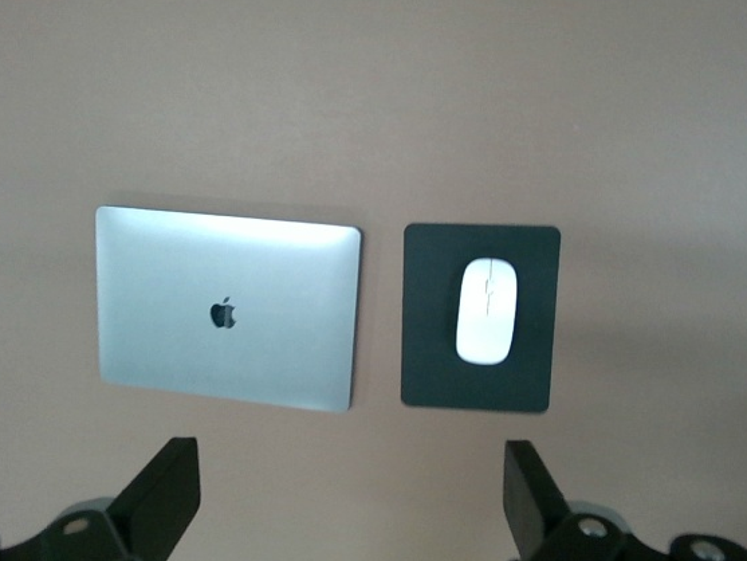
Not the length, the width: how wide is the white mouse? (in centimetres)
Approx. 5.9 centimetres.
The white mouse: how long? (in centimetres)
Approx. 11.6 centimetres.
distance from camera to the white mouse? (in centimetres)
Approx. 54.3 centimetres.
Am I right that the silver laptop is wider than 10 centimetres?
Yes.
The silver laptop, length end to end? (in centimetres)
Approx. 30.7 centimetres.
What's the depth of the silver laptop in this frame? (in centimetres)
Approx. 58.9 centimetres.
